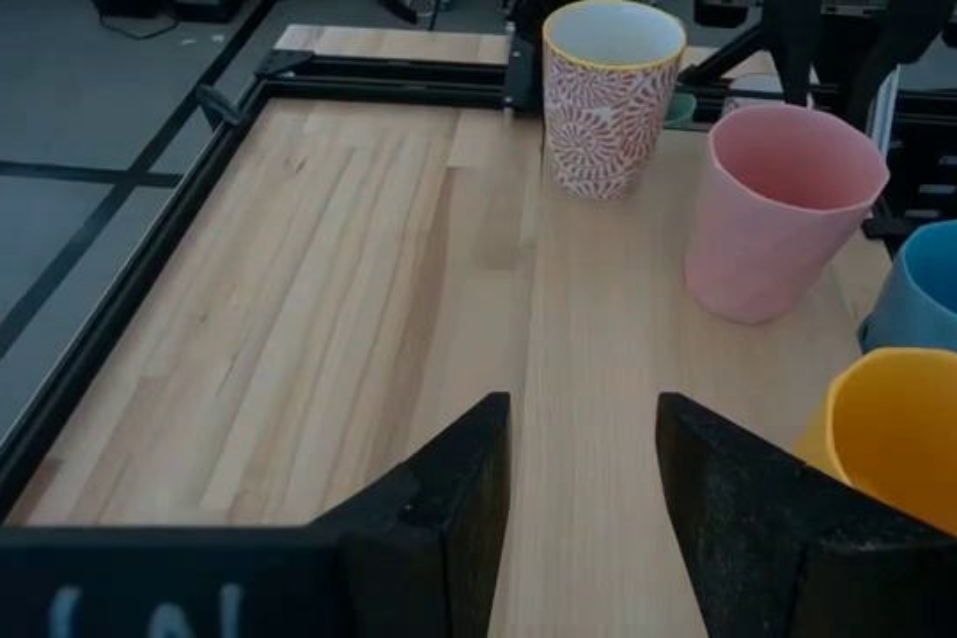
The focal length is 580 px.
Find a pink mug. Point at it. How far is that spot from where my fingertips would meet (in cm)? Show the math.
Where the fingertips would meet: pixel (594, 424), depth: about 11.0 cm
Pink mug: pixel (794, 176), depth: about 33.0 cm
Ahead = object depth - fingertip depth = 33.0 - 11.0 = 22.0 cm
Right of the fingertips: about 13.7 cm
Down from the fingertips: about -10.5 cm
Distance = sqrt(ahead^2 + right^2 + down^2) = sqrt(22.0^2 + 13.7^2 + (-10.5)^2) = 28.0 cm
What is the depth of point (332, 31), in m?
0.84
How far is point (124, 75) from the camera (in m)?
2.50
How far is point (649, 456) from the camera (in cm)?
29.6
